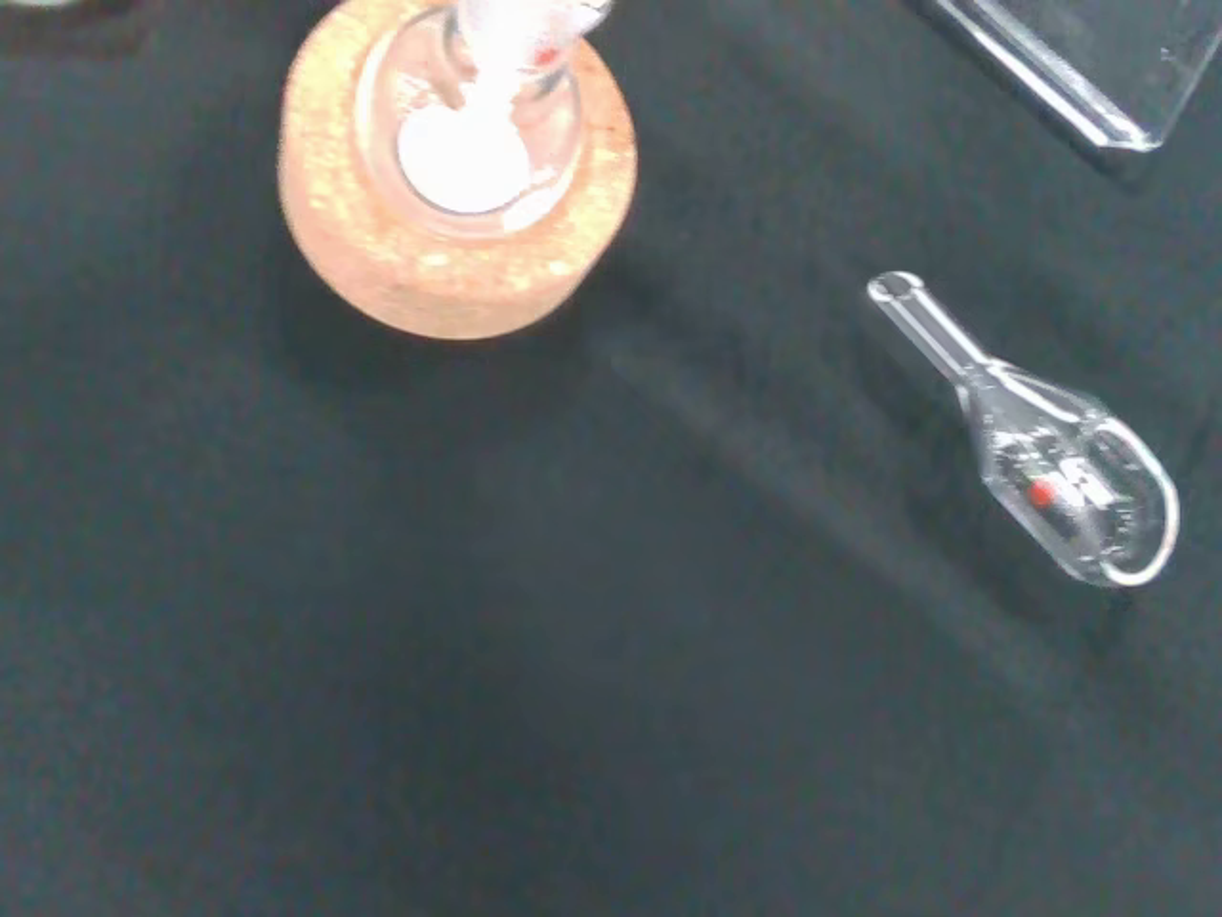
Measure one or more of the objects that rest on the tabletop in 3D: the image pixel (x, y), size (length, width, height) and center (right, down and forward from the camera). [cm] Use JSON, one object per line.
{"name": "clear glass scoop", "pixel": [1070, 472], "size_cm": [10.5, 3.2, 2.4], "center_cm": [10.8, -0.9, 31.1]}

